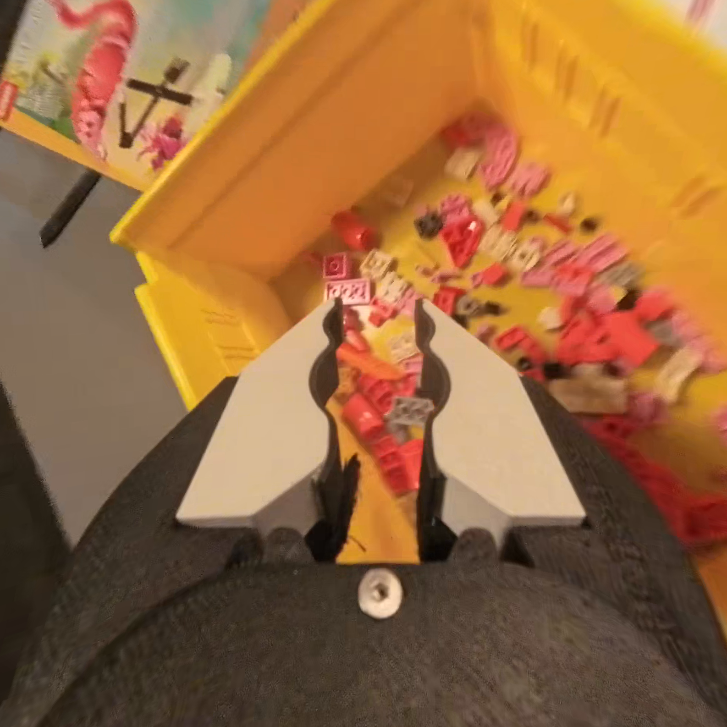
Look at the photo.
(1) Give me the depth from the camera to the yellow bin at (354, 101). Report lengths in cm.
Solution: Around 17.9 cm.
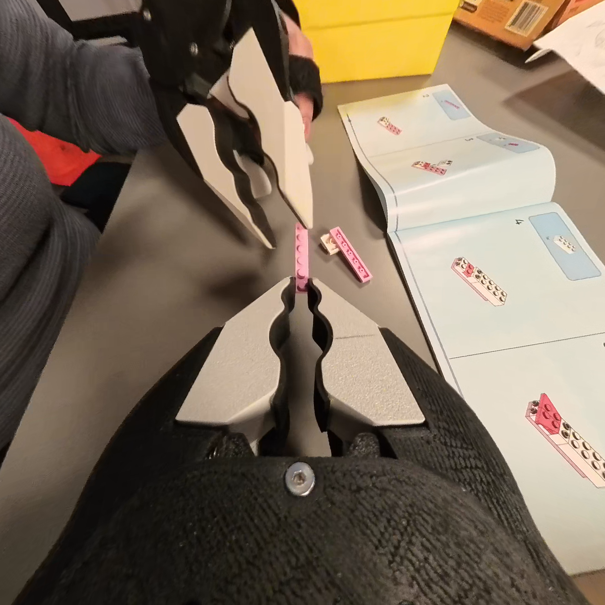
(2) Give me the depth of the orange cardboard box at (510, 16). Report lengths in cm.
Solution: Around 28.1 cm.
